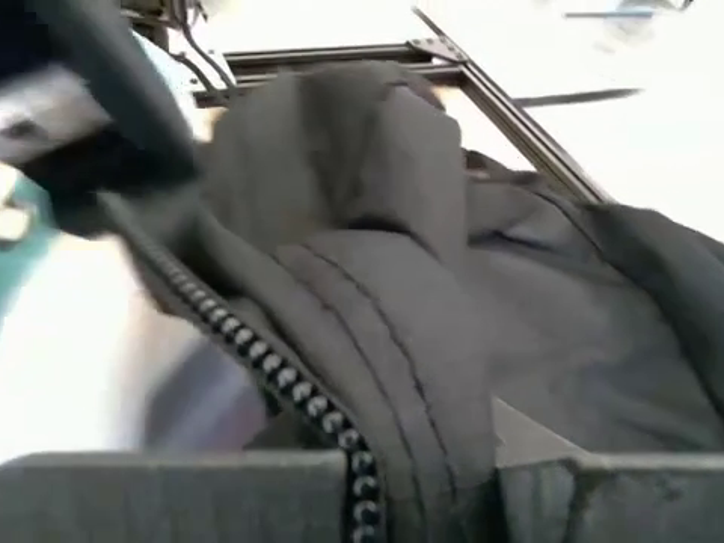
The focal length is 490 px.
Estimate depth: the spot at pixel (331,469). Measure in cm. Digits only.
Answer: 3.5
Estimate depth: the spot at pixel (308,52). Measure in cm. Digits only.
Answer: 57.5
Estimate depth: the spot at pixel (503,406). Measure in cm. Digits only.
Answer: 7.2
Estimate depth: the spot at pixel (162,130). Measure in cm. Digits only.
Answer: 11.1
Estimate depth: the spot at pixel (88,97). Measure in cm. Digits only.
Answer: 10.5
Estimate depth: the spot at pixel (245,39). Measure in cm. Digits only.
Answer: 57.9
